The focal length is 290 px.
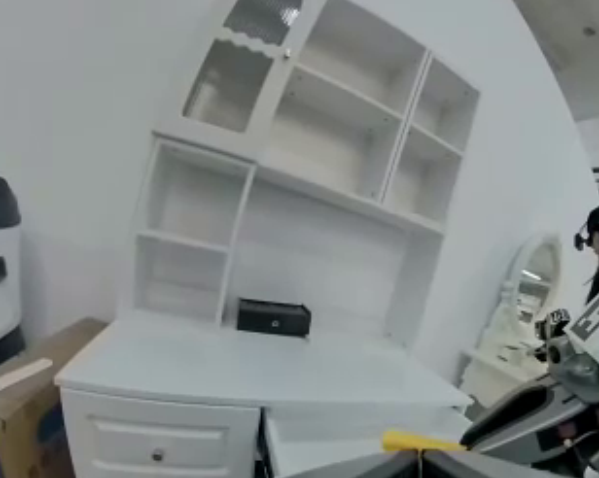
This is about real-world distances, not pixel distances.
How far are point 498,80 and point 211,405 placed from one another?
174.5 centimetres

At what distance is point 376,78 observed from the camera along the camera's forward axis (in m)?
1.102

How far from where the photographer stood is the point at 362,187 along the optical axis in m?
1.066

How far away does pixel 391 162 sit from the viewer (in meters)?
0.936

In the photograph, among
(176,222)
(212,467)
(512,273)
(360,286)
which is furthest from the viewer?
(512,273)

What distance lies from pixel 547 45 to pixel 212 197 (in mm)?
5524

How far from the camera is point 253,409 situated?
52.1 cm

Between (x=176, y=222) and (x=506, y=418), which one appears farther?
(x=176, y=222)

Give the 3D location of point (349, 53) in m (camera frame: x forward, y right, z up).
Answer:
(1.075, 0.136, 0.705)

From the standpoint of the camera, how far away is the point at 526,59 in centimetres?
126.9

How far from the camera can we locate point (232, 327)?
938mm

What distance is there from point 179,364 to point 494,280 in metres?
1.413

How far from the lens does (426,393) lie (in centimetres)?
64.5

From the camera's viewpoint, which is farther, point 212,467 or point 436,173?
point 436,173

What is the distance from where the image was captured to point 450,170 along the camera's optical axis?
39.69 inches

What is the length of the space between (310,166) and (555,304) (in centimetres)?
171.8

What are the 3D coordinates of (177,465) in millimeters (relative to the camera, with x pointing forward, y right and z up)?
(486, -270, -402)

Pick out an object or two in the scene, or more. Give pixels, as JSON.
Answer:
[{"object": "yellow handle", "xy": [422, 442]}]
